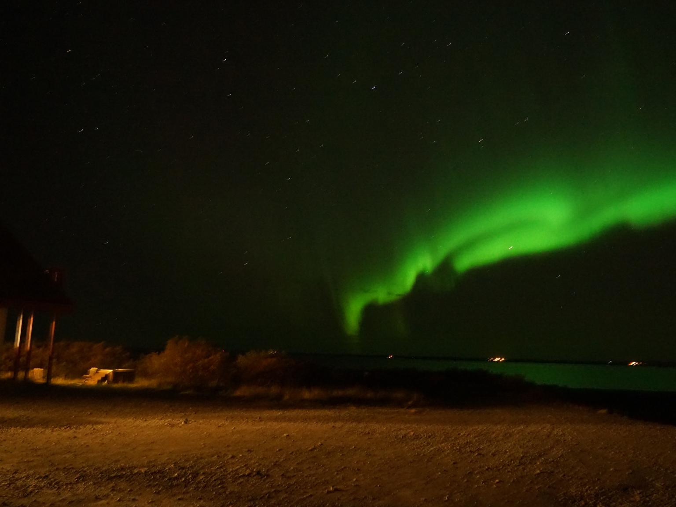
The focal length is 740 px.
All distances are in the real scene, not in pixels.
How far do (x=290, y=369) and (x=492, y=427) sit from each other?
76.3 ft

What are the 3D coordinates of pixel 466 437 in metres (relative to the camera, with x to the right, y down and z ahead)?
(2.08, 2.97, 11.87)

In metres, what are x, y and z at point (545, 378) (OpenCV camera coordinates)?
(19.40, 11.73, 68.59)

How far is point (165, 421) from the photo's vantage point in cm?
1424

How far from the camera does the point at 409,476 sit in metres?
8.64

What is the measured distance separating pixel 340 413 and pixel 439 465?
8.15 meters

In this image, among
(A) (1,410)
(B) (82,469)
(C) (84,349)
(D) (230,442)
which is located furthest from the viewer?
(C) (84,349)

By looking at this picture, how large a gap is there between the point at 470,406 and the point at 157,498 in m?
16.2

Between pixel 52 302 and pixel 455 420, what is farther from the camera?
pixel 52 302

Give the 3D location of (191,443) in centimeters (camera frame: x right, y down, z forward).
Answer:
(-211, 275, 1074)

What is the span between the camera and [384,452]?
10072mm

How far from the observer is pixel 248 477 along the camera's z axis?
333 inches

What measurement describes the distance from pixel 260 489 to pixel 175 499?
36.8 inches

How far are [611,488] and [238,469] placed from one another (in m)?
4.36

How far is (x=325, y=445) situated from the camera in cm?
1058

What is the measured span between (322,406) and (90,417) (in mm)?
7484

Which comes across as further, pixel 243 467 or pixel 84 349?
pixel 84 349

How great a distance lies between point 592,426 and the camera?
47.0ft

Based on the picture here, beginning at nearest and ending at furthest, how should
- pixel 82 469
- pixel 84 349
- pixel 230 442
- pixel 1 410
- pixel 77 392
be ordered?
pixel 82 469 → pixel 230 442 → pixel 1 410 → pixel 77 392 → pixel 84 349

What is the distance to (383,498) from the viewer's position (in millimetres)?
7669

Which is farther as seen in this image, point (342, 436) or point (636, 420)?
point (636, 420)

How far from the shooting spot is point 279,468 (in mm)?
8954

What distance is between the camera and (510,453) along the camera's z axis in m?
10.2
